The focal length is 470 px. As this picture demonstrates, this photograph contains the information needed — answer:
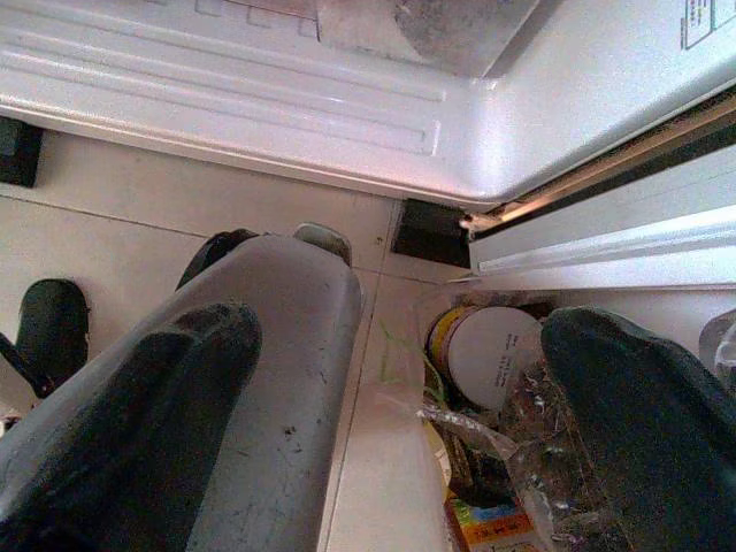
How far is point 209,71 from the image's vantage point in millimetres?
455

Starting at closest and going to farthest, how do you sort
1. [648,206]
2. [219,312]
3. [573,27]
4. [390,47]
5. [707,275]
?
[219,312] < [707,275] < [648,206] < [573,27] < [390,47]

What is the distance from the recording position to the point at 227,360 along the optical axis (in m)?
0.088

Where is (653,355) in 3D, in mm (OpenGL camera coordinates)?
(45, -14, -74)

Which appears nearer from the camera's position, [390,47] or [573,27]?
[573,27]

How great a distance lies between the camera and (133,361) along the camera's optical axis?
71 mm

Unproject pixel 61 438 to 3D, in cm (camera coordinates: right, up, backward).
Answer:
(-4.0, -2.2, -6.1)

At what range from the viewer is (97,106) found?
1.524 feet

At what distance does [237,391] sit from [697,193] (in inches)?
8.26

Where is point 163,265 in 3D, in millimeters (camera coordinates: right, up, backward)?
(-254, 5, -581)

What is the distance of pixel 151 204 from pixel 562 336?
0.577m

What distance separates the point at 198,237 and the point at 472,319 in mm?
348

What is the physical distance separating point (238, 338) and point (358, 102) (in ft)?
1.375

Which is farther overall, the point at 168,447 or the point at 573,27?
the point at 573,27

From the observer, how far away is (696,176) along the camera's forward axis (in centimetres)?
20.6

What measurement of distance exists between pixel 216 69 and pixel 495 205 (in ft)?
0.998

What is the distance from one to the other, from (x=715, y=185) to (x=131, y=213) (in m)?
0.581

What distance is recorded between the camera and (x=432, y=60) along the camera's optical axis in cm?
44.9

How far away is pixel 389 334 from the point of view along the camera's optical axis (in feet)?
2.011

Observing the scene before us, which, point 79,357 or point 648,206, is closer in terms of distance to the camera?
point 648,206

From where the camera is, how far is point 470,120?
478 mm

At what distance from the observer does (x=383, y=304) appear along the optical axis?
2.004 ft

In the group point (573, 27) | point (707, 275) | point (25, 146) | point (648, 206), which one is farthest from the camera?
point (25, 146)
